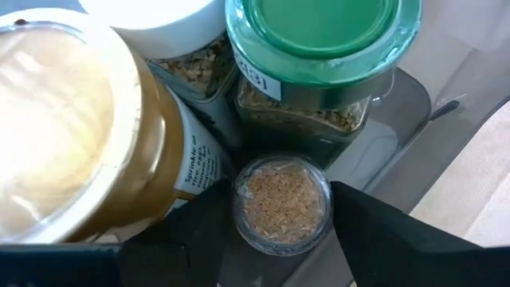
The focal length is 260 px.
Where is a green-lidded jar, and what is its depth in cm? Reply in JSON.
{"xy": [319, 48], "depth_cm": 5.6}
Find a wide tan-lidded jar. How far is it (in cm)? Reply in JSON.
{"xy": [110, 152], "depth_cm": 5.0}
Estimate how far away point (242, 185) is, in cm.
9.5
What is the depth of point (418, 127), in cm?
16.0
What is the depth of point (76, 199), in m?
0.049
